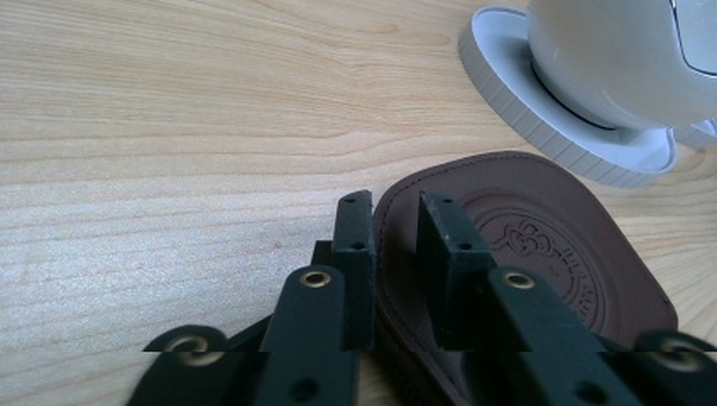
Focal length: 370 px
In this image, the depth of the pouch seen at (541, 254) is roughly 5 in.
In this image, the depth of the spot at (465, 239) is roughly 3 in.
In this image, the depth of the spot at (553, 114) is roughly 8 in.
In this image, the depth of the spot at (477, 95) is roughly 9 in.
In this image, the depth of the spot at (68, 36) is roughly 5 in.
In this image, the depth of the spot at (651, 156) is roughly 9 in.
